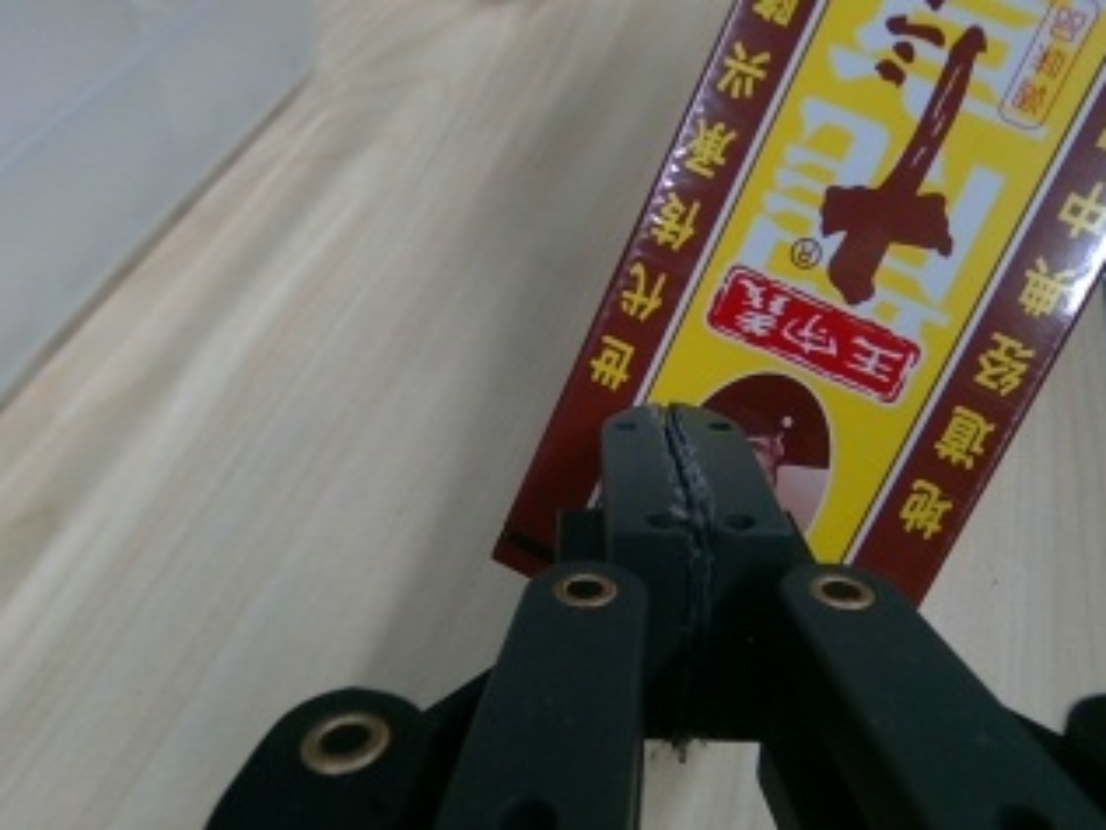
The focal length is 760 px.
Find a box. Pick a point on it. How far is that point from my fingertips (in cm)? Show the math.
Where the fingertips would meet: pixel (663, 470), depth ~ 11.4 cm
Box: pixel (922, 145), depth ~ 12.1 cm
Forward = object depth - fingertip depth = 12.1 - 11.4 = 0.7 cm
Right of the fingertips ~ 4.2 cm
Down from the fingertips ~ -5.1 cm
Total distance = sqrt(forward**2 + right**2 + down**2) = sqrt(0.7**2 + 4.2**2 + (-5.1)**2) = 6.6 cm
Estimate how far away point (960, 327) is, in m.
0.12
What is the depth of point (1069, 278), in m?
0.12
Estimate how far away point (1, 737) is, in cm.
13.5
